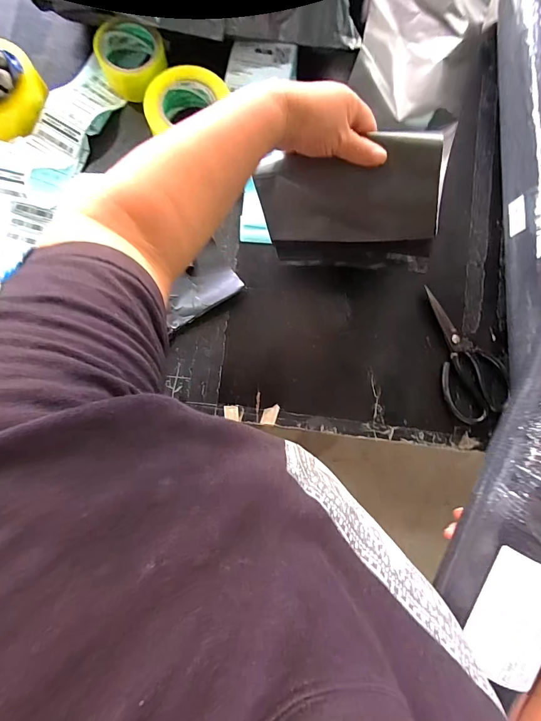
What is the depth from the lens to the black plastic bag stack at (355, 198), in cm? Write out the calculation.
Edge pixels: (253, 179), (448, 161)
Real size across the view ≈ 22.9 cm
Apparent size = √((448 − 253)² + (179 − 161)²) = 196 px
Focal length ≈ 350 px
Distance from the camera = focal length × real size / apparent size = 350 × 22.9 / 196 = 40.9 cm
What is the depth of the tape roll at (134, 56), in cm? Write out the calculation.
Edge pixels: (130, 21), (130, 102)
Real size across the view ≈ 12.3 cm
Apparent size = 102 − 21 = 81 px
Distance from the camera = focal length × real size / apparent size = 350 × 12.3 / 81 = 53.1 cm
